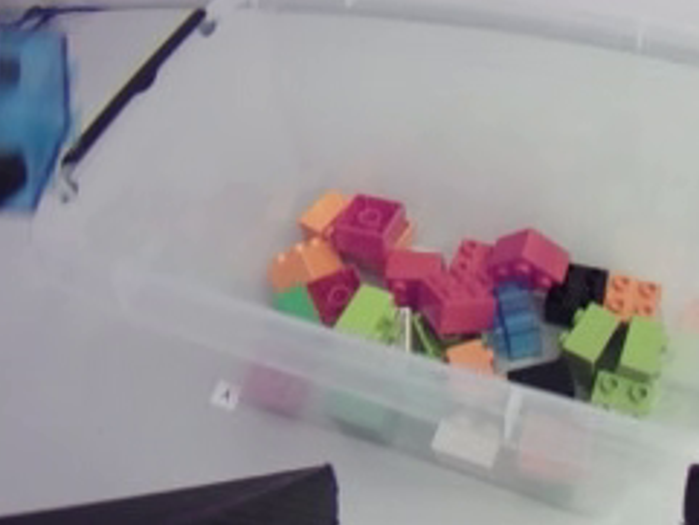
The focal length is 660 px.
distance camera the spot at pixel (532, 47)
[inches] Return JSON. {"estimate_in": 11.1}
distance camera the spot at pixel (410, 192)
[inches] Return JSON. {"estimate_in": 15.3}
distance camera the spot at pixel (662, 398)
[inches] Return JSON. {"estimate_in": 12.6}
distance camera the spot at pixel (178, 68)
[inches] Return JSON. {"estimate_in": 12.0}
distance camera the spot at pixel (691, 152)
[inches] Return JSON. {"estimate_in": 10.7}
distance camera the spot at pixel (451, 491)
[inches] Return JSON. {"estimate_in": 12.8}
